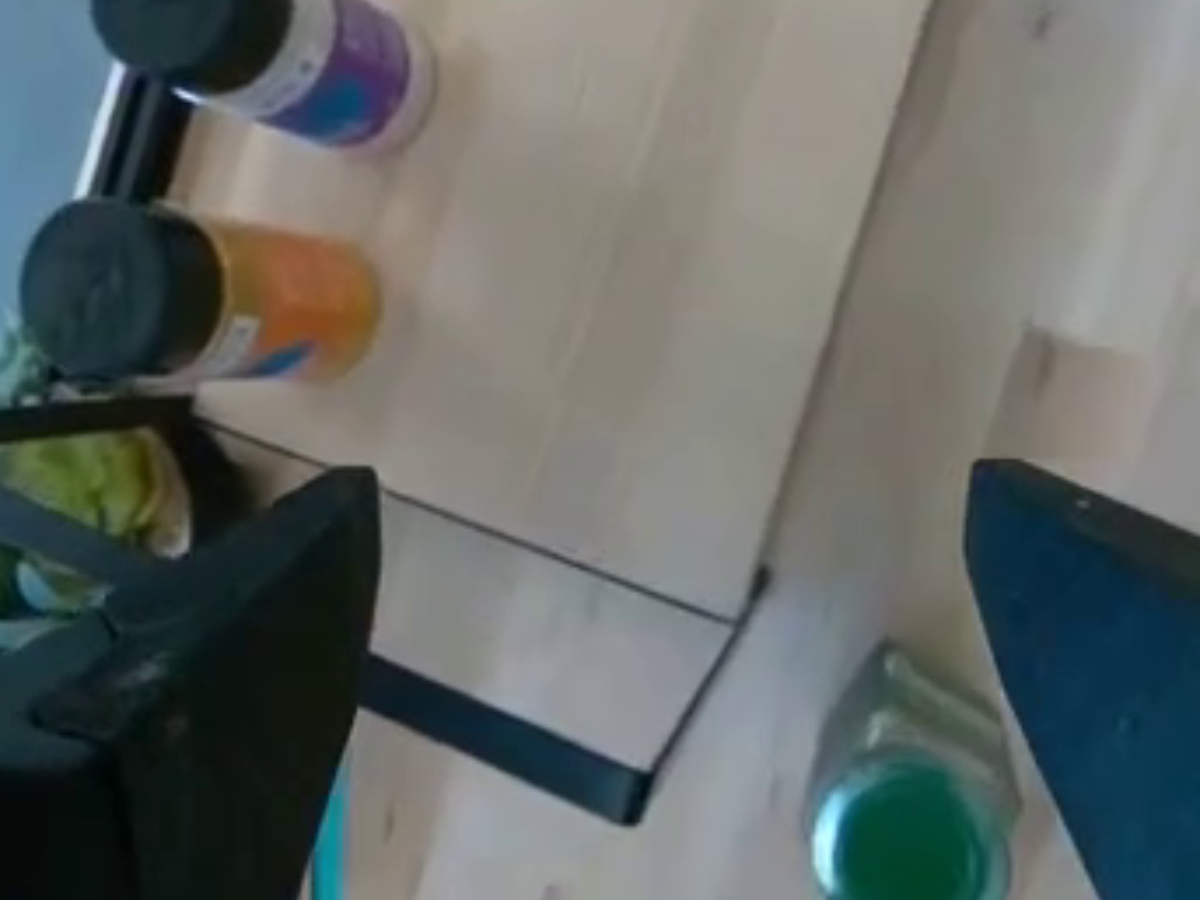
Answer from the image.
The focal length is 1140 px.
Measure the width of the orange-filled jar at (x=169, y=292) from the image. 4.1 cm
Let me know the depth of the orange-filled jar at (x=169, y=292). 26.8 cm
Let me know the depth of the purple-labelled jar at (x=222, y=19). 26.4 cm
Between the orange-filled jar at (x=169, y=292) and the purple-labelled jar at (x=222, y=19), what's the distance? 6.5 cm
